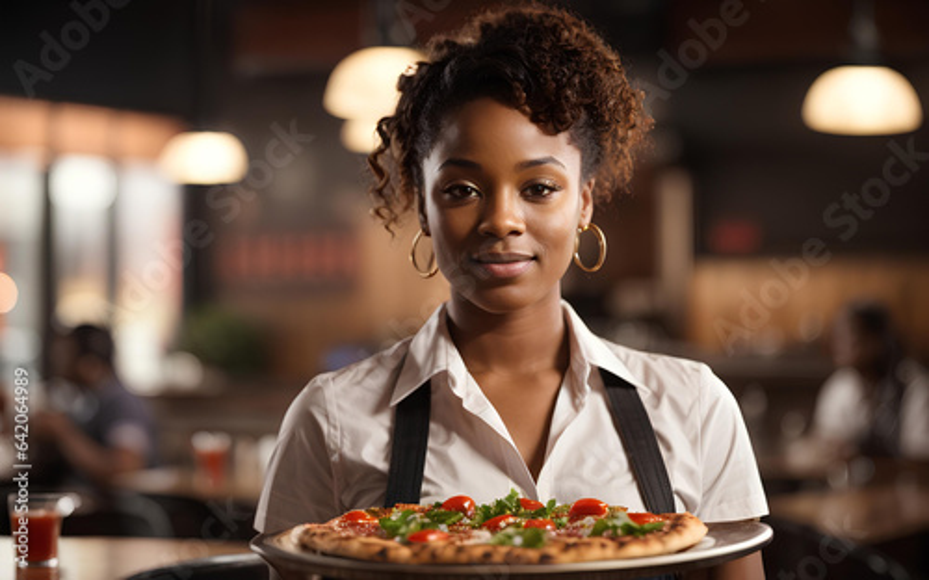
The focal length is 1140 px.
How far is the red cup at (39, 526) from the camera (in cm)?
227.0
